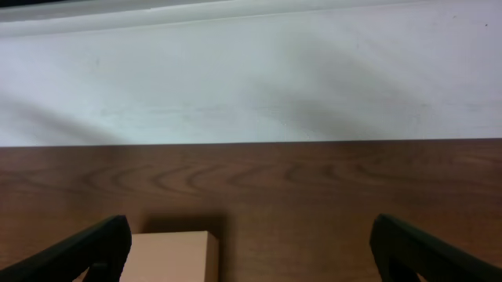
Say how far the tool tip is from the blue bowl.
This photo doesn't show any blue bowl.
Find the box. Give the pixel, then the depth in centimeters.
column 173, row 254, 44.5 cm
